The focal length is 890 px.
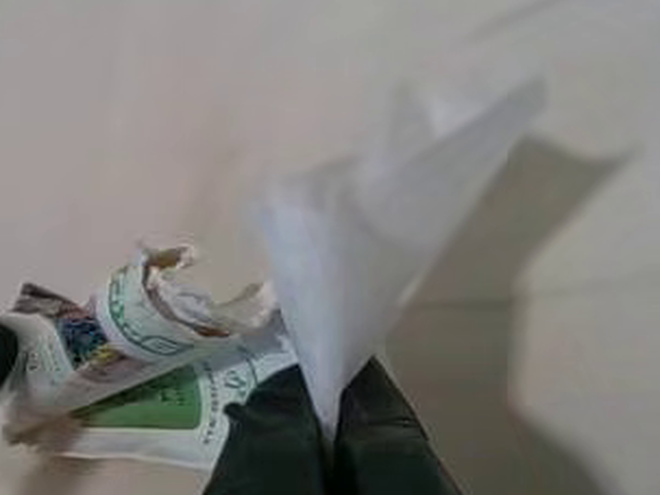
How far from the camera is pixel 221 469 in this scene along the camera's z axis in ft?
0.259

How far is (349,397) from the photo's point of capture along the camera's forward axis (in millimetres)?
84

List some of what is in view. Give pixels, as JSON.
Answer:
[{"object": "white paper scrap", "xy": [371, 225]}]

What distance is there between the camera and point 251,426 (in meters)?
0.081

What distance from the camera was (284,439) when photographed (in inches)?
3.09
